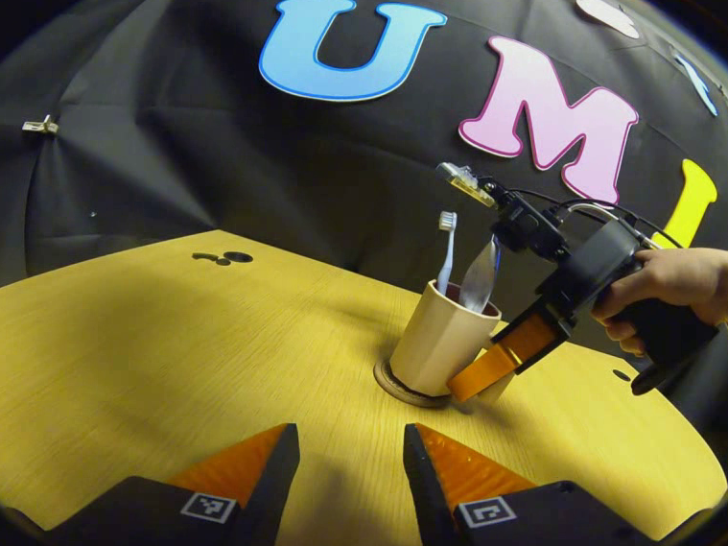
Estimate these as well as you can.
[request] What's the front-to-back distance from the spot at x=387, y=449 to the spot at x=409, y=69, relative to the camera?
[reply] Looks like 212 mm.
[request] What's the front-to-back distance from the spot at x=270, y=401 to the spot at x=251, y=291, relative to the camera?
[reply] Looks like 185 mm.
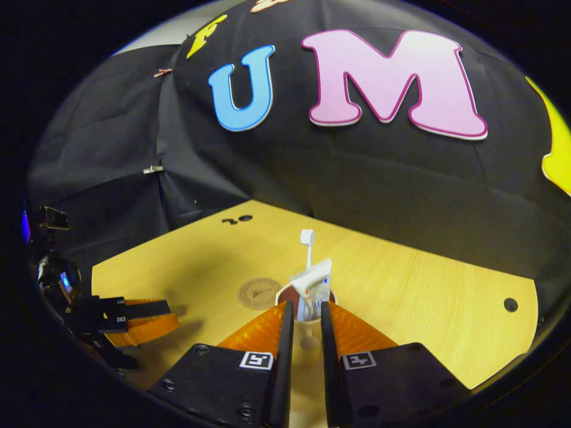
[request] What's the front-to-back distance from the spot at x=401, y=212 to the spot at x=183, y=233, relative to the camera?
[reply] Looks like 254 mm.
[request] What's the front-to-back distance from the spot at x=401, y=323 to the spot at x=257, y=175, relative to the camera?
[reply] Looks like 439 mm.
